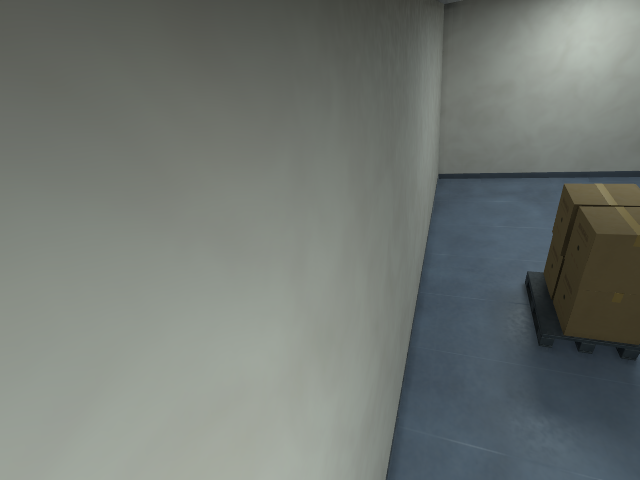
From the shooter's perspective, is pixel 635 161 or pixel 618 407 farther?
pixel 635 161

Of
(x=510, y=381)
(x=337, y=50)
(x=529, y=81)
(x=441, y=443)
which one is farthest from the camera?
(x=529, y=81)

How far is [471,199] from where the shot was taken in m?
4.791

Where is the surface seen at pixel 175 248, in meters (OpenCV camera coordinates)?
(-0.155, 0.009, 0.351)

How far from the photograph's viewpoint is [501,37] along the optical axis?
4.312 m

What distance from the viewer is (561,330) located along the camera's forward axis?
2.520 metres

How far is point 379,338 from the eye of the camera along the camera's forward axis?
58.02 inches

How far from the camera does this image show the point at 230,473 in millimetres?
470

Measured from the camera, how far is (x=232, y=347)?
456 millimetres

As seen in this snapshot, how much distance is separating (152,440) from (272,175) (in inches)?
14.82

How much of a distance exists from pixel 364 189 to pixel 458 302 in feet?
8.114

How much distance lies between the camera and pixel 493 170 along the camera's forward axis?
5.218m

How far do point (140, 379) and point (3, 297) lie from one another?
0.146 m

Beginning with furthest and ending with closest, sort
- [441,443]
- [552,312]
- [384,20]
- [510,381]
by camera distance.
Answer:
[552,312] > [510,381] > [441,443] > [384,20]

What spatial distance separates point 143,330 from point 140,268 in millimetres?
62

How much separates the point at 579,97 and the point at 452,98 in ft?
5.186

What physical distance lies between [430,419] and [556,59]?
15.356ft

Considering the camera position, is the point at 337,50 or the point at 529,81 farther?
the point at 529,81

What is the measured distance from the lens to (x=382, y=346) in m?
1.557

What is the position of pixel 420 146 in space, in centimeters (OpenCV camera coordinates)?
(80.2, -74.6, 262.0)

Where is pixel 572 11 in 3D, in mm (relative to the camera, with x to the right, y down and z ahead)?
(3040, -2751, 3955)

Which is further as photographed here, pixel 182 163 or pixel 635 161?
pixel 635 161

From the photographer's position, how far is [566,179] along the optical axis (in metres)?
4.866
